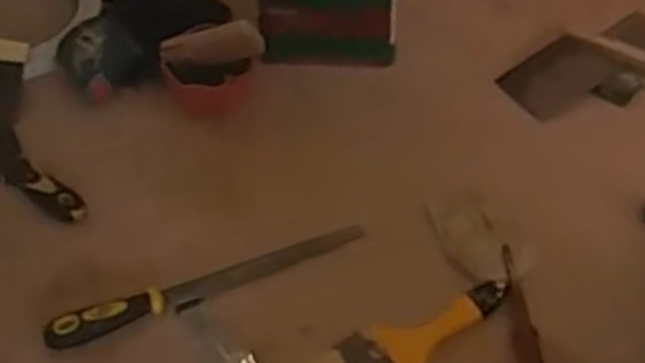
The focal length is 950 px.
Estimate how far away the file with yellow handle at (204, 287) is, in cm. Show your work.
Endpoints: (43, 339), (365, 232)
True size ~ 31.2 cm
Size in the image = sqrt((365 - 43)**2 + (339 - 232)**2) = 339 px
Distance from the camera = focal length * true size / size in the image = 950 * 31.2 / 339 = 87.4 cm
